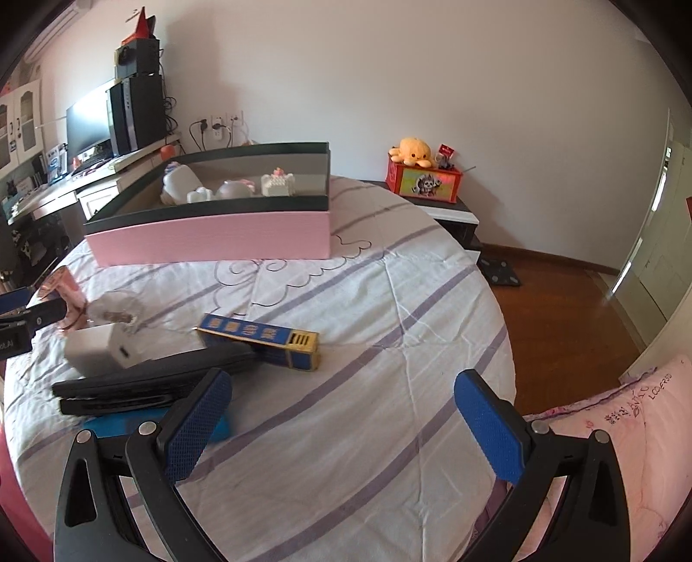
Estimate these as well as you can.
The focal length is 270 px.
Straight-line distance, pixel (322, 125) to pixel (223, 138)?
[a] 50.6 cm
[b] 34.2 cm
[a] 50.6 cm
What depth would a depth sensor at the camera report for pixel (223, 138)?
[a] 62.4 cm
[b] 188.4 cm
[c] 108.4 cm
[c] 108.4 cm
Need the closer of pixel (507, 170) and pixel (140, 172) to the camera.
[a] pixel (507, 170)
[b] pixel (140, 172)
[b] pixel (140, 172)
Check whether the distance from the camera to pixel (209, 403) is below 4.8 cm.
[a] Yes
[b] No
[b] No
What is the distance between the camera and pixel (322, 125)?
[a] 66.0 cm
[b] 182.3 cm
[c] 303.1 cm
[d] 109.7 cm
[d] 109.7 cm
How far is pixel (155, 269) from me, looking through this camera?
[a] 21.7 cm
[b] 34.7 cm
[a] 21.7 cm
